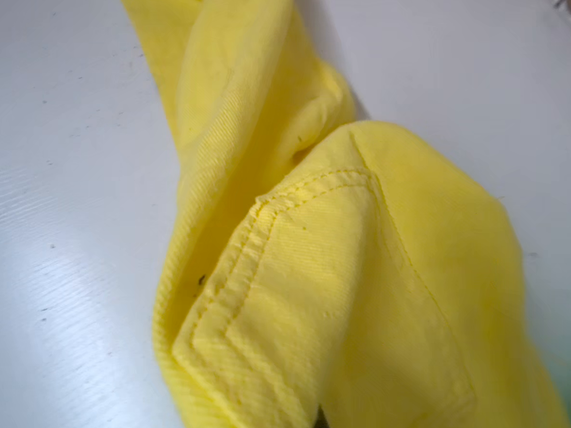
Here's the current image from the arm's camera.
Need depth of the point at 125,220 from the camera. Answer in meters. 0.266
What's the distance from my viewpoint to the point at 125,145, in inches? 11.2
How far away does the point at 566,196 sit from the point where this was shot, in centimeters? 33.4
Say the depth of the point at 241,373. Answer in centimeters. 7.5
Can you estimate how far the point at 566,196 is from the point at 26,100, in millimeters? 521
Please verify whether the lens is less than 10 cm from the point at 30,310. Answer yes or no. No
